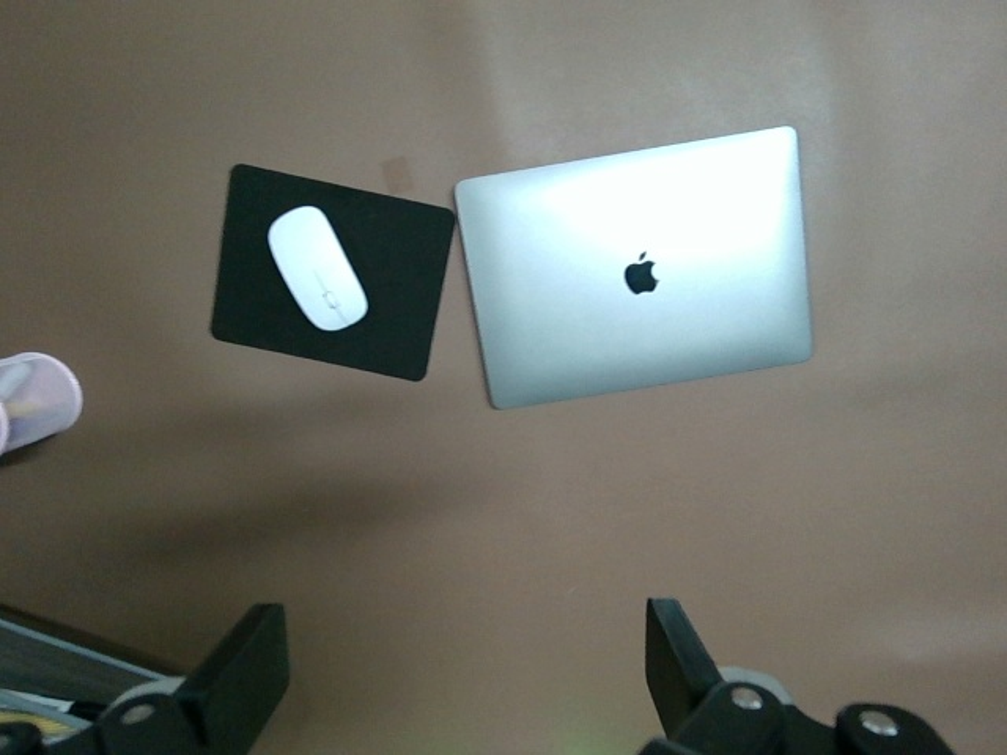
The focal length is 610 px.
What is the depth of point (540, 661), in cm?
63.6
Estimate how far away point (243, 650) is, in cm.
12.5
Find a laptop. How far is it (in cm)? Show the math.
Location: (645, 268)
Edges: (472, 296), (803, 242)
Size in the image = √((803 - 472)² + (296 - 242)²) = 335 px
Real size ≈ 30.2 cm
Depth = focal length × real size / size in the image = 610 × 30.2 / 335 = 55.0 cm
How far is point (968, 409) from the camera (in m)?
0.579
